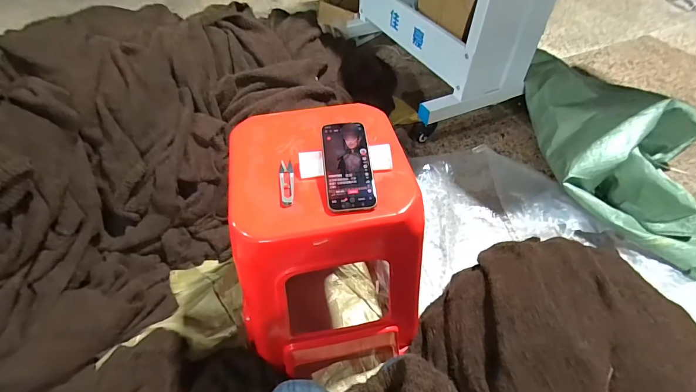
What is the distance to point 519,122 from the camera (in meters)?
1.501

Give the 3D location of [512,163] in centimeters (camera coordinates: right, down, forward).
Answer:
(58.8, -11.7, 126.3)

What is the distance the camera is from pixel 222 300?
95.5 centimetres

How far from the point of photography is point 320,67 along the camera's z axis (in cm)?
121.5

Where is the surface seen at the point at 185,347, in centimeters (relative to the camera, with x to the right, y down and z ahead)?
(-40.1, 37.5, 87.1)

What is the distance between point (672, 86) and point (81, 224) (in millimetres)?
2572

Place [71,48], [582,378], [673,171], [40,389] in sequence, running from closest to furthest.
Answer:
[582,378]
[40,389]
[71,48]
[673,171]

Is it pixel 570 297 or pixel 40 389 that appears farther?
pixel 40 389

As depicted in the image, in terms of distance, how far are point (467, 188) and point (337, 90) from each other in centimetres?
56.9

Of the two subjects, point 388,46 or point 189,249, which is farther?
point 388,46

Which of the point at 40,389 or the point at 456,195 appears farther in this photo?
the point at 456,195

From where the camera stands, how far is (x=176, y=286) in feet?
3.231

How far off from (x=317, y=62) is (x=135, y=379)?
1.022 m

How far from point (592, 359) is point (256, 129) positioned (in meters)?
0.736

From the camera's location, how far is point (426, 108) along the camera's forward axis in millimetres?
1298

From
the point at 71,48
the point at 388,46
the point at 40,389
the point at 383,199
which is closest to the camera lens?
the point at 383,199

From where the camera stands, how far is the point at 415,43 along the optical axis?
1.480 m

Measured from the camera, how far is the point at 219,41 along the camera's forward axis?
3.636 ft

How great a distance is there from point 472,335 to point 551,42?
2019 mm

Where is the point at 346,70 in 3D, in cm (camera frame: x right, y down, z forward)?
(-0.6, -50.6, 142.4)

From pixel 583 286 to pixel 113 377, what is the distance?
97.7 cm

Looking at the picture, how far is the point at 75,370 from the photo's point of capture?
2.722 ft

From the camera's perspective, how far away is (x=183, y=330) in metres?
0.908
